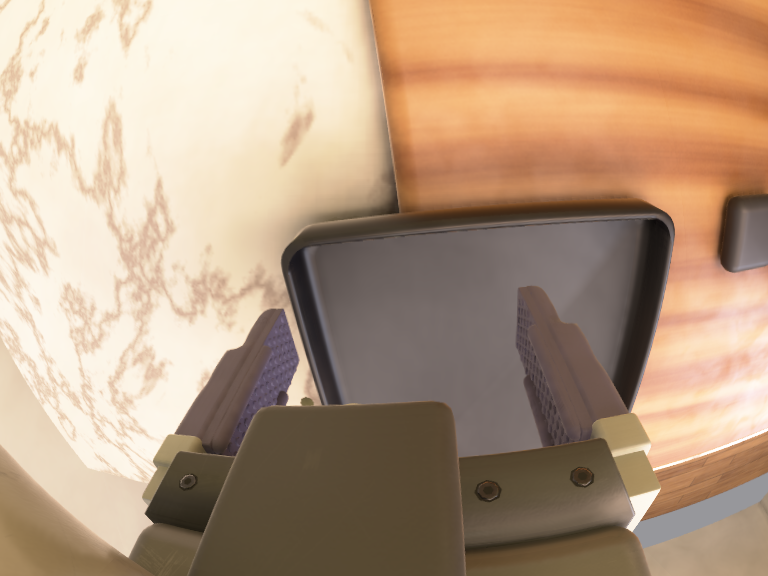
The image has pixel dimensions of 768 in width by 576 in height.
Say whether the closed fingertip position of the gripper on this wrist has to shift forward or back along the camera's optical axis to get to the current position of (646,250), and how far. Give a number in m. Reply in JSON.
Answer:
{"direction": "forward", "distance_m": 0.022}

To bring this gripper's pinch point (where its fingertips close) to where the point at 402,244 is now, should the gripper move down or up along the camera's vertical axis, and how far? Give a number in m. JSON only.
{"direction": "up", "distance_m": 0.038}

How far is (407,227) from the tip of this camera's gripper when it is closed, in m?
0.044

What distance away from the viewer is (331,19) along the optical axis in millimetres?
169

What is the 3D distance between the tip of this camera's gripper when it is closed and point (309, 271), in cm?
7.0

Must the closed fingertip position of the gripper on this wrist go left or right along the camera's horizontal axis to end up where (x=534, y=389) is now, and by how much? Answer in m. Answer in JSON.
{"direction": "right", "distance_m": 0.045}

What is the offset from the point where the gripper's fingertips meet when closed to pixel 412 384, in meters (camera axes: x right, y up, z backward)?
(0.011, -0.044, -0.079)

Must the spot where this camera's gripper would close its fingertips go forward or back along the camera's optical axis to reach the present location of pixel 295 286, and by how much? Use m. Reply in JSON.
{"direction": "forward", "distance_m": 0.028}

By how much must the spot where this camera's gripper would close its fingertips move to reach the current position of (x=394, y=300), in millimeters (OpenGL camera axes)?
(-2, 9, -52)

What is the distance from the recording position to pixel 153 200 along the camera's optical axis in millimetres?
222

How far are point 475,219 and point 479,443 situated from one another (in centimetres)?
17.5

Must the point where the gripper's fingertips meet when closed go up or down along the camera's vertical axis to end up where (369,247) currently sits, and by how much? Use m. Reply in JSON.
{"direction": "up", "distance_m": 0.037}

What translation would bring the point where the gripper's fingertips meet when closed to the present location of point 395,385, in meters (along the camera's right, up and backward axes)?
(0.000, -0.045, -0.080)

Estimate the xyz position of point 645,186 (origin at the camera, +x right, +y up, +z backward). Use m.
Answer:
(0.143, 0.055, -0.172)

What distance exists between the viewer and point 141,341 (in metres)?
0.280

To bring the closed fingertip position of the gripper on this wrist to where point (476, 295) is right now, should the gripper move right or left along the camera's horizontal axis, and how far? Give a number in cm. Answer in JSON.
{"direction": "right", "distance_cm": 4.3}

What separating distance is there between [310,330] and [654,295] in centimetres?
19.0

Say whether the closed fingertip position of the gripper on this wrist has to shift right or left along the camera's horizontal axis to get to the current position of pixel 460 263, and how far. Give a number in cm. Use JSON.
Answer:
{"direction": "right", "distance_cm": 3.2}

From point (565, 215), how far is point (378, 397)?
159mm

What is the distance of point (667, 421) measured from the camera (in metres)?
0.251
